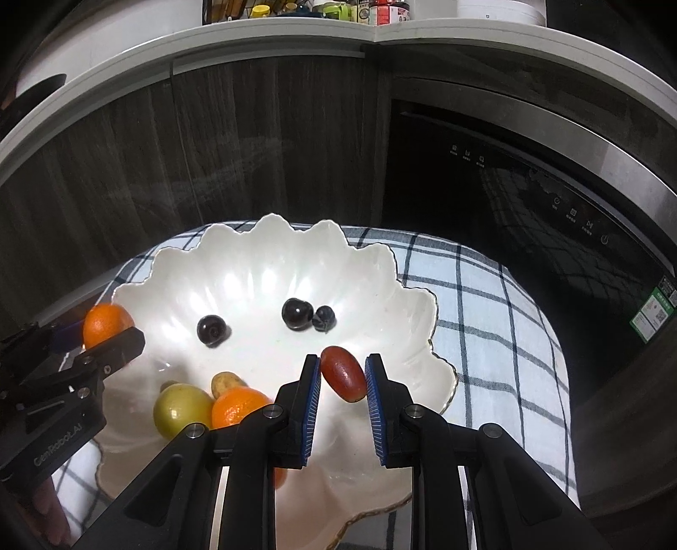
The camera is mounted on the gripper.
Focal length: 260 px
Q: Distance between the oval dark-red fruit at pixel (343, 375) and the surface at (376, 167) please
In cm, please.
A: 55.2 centimetres or so.
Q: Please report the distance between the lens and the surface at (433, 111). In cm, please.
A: 35.3 centimetres.
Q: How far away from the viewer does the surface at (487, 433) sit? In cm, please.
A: It's 6.4 centimetres away.
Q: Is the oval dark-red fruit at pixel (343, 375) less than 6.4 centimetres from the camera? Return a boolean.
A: false
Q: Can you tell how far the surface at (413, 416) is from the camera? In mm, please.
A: It's about 76 millimetres away.
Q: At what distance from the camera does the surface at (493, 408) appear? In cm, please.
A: I'd estimate 17.5 centimetres.
